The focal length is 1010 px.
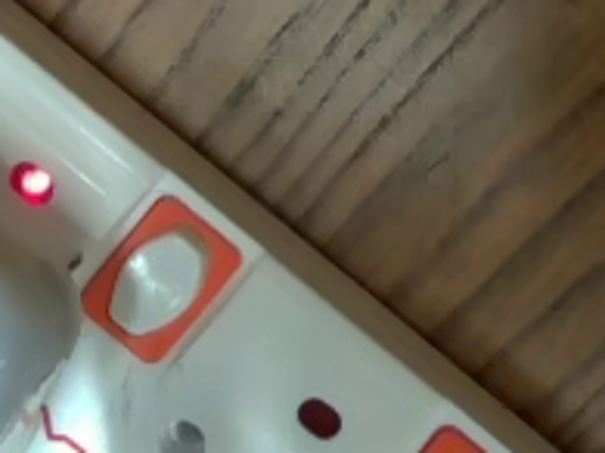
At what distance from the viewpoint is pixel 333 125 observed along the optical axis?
0.16 meters

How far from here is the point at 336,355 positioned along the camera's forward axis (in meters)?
0.15

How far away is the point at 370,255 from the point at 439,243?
0.01 metres

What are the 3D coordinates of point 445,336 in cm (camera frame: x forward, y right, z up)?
(16.7, 2.4, -1.8)

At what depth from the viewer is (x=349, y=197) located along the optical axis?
16.6cm

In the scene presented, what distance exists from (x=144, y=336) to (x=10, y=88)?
0.136ft

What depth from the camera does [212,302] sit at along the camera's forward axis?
150 millimetres

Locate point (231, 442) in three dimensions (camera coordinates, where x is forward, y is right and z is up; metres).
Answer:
(0.151, -0.011, -0.033)

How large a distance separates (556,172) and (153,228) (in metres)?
0.06

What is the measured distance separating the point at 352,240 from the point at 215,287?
2.8 cm

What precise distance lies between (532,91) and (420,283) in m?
0.04

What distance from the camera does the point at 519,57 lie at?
0.513ft

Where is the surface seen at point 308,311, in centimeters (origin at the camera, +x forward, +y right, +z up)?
(15.1, 0.1, -1.3)

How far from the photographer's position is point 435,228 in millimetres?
164

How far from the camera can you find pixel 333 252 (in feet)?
0.55

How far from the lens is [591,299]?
0.16m

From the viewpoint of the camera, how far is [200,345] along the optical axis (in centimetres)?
15.0
